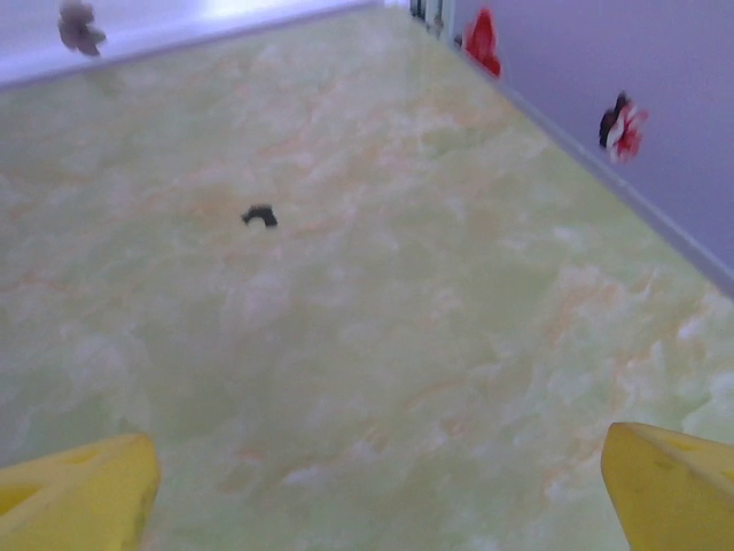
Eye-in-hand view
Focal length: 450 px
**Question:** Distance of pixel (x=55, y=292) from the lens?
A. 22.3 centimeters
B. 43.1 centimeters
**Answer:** A

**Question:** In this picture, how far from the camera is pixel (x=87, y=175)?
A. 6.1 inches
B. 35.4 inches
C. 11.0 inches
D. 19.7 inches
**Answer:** C

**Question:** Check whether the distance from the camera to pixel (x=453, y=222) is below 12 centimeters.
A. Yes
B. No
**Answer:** B

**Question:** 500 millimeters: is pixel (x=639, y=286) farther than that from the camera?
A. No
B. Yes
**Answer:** A

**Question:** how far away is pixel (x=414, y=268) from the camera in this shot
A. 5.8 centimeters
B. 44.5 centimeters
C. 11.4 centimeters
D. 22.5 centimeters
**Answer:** D

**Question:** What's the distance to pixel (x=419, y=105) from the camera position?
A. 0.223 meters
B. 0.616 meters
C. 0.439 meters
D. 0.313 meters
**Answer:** D

